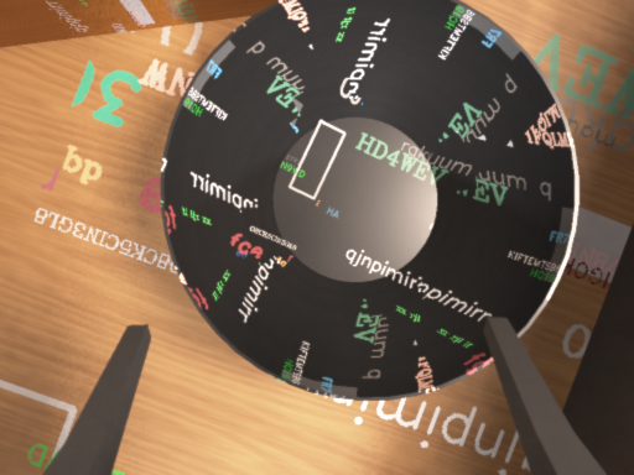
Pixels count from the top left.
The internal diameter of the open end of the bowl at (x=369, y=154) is 16 cm.
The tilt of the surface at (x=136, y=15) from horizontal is 90°.
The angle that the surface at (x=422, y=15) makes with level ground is 63°.
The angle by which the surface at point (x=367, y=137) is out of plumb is 90°.
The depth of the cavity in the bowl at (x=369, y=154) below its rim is 6 cm.
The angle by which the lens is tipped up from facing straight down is 3°.
